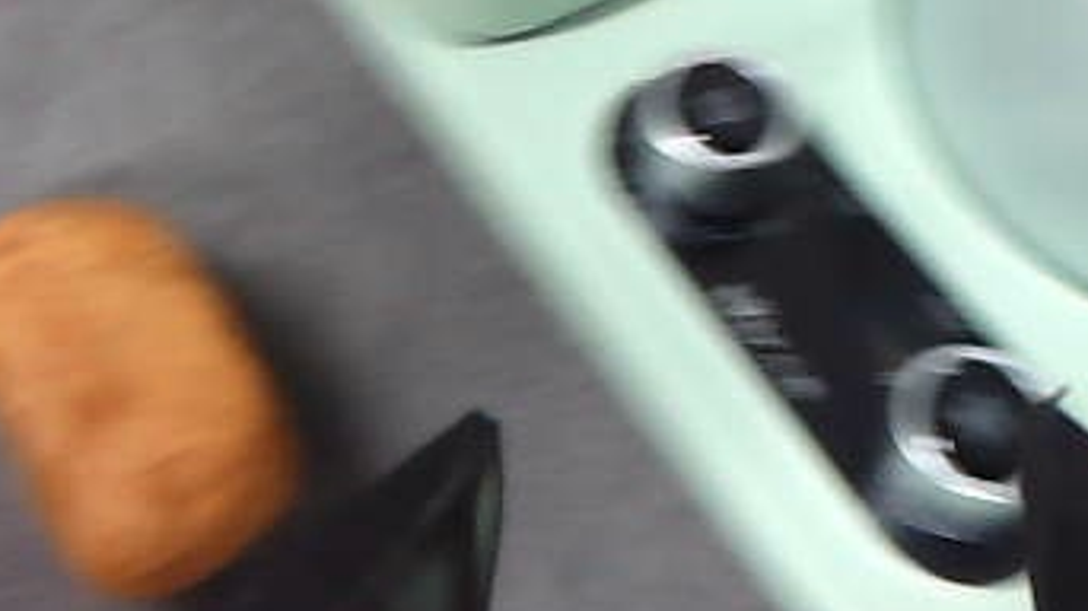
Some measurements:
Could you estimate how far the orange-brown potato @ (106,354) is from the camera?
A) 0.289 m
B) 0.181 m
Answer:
A
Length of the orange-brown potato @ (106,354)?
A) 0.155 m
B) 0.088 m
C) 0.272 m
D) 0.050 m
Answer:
B
